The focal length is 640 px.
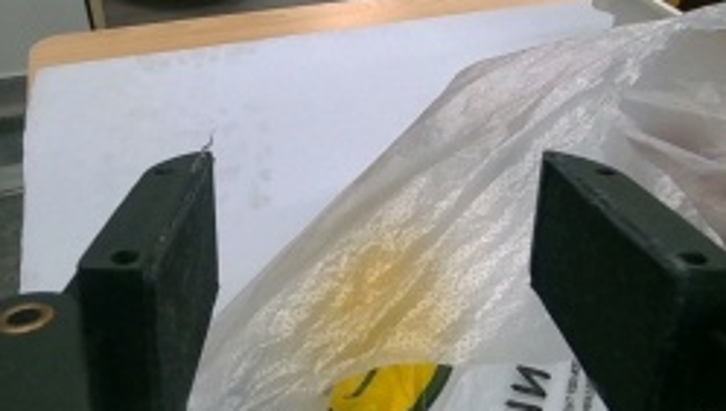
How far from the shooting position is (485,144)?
0.180 meters

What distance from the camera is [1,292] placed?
103.9 centimetres

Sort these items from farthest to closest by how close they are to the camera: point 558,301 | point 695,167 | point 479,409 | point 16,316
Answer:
point 479,409
point 695,167
point 558,301
point 16,316

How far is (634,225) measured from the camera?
0.081 m

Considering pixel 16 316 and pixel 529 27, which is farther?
pixel 529 27

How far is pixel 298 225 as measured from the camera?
32.7 centimetres

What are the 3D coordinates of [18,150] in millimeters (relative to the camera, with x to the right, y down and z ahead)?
(-744, -119, 1303)

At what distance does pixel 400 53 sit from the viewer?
1.564 ft

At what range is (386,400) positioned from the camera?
254mm

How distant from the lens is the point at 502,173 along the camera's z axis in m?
0.177

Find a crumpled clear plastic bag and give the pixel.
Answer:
(421, 281)

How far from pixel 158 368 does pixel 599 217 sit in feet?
0.193

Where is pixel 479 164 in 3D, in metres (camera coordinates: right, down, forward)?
(0.031, -0.011, 0.176)

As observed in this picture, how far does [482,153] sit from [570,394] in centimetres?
13.3

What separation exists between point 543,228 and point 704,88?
0.443 ft

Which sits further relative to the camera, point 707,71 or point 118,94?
point 118,94

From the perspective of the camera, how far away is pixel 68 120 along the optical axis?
15.01 inches

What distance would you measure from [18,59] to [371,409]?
4.699 feet
